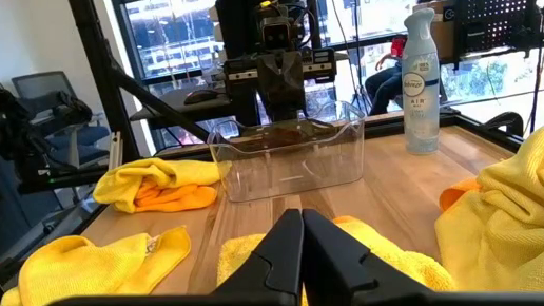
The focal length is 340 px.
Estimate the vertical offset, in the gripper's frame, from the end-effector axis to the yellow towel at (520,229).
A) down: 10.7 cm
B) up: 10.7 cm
A)
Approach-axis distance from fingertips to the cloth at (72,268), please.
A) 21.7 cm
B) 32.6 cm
A)
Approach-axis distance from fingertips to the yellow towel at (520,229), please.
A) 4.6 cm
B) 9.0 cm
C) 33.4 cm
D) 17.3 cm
D)
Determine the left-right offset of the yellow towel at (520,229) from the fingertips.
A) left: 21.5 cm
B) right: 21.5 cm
B)
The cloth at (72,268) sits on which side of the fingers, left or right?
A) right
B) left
B)
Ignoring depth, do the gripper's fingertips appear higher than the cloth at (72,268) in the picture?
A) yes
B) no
A)
